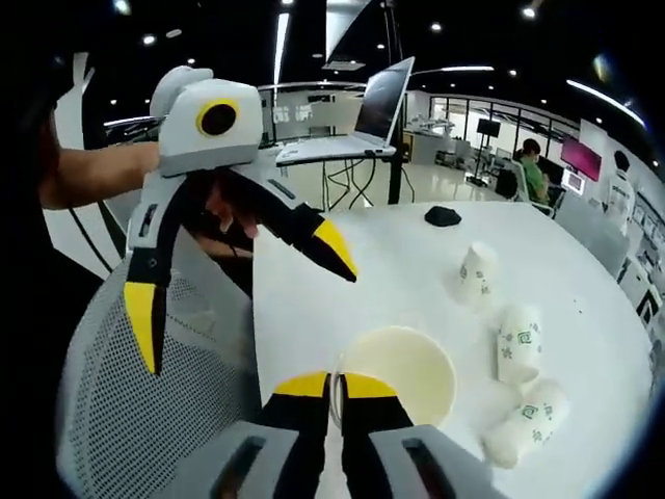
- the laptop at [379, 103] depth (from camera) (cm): 45
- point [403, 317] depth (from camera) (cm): 28
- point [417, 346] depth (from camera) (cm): 13
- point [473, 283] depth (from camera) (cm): 25
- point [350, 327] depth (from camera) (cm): 27
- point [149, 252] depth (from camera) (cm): 10
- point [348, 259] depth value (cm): 16
